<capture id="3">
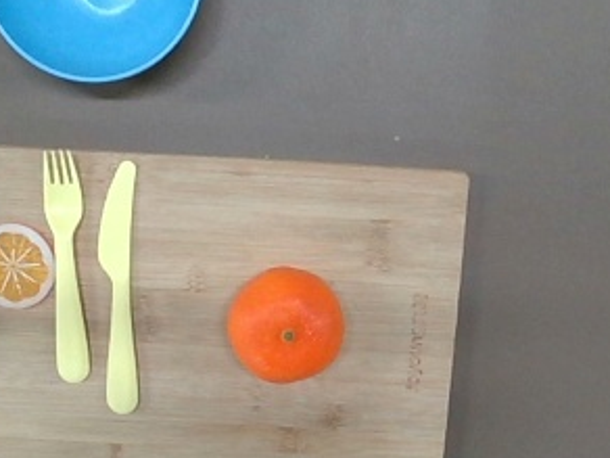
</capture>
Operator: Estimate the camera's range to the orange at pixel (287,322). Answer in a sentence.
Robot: The depth of the orange at pixel (287,322) is 49.4 cm.
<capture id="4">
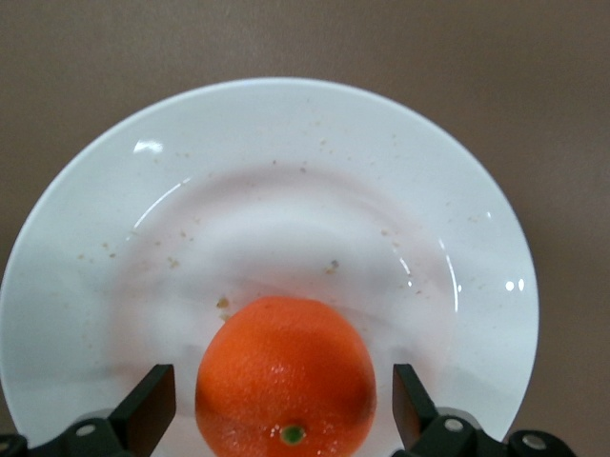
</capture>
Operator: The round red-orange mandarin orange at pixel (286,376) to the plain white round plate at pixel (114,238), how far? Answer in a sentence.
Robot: In the real scene, the round red-orange mandarin orange at pixel (286,376) and the plain white round plate at pixel (114,238) are separated by 9.3 cm, point to point.
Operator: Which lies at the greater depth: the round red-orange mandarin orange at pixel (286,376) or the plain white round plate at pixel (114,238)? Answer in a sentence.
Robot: Between the round red-orange mandarin orange at pixel (286,376) and the plain white round plate at pixel (114,238), the one lying at greater depth is the plain white round plate.
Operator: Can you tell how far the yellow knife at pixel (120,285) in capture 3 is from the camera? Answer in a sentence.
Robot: The camera is separated from the yellow knife at pixel (120,285) in capture 3 by 54.4 cm.
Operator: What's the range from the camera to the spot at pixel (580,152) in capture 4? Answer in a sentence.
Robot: In camera coordinates, the spot at pixel (580,152) in capture 4 has a depth of 18.7 cm.
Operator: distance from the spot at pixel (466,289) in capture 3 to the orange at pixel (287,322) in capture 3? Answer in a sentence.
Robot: From the spot at pixel (466,289) in capture 3 to the orange at pixel (287,322) in capture 3 it is 14.5 cm.
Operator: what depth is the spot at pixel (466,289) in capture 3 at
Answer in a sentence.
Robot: The distance from the camera to the spot at pixel (466,289) in capture 3 is 56.8 cm.
